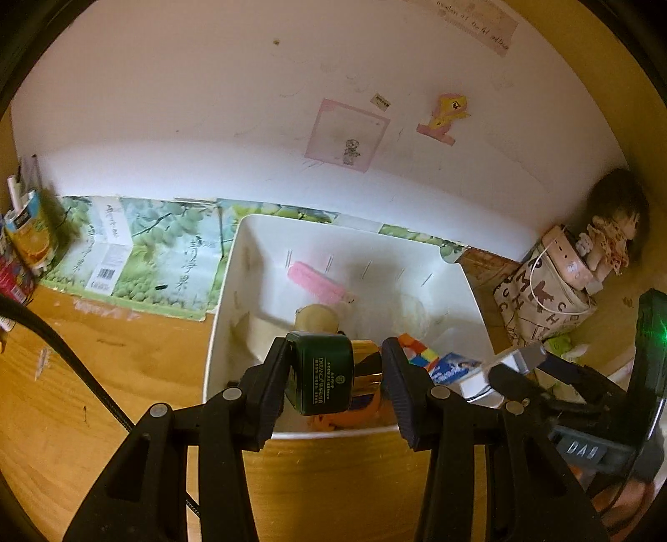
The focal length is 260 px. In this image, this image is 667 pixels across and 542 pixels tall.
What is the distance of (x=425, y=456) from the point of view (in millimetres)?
244

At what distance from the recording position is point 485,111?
201 millimetres

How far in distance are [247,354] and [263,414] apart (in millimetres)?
209

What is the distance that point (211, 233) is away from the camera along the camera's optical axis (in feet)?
1.030

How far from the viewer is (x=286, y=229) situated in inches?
12.39

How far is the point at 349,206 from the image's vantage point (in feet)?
0.996

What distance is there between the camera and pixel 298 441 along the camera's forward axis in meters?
0.229

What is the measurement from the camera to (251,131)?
218 mm

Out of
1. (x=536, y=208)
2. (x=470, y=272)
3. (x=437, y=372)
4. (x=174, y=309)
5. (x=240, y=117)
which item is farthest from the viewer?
(x=470, y=272)

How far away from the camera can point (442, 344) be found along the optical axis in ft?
1.151

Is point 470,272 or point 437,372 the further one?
point 470,272

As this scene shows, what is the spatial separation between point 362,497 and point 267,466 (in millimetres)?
109

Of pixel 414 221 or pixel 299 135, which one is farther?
pixel 414 221

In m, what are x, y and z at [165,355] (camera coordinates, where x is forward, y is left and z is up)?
(0.240, 0.194, -0.088)

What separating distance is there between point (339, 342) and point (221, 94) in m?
0.244

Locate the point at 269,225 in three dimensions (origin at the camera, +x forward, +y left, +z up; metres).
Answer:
(0.307, 0.080, 0.066)

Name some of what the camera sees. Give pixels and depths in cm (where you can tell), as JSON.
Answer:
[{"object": "dark green jar", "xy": [321, 370], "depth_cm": 9.9}, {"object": "pink bar", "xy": [316, 279], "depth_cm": 34.7}, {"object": "black cable", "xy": [62, 346]}, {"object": "white bin", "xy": [225, 292], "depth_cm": 22.8}, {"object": "blue box", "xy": [452, 367], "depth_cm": 24.1}, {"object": "patterned bag", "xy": [542, 300], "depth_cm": 33.9}]

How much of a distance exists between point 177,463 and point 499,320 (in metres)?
0.535
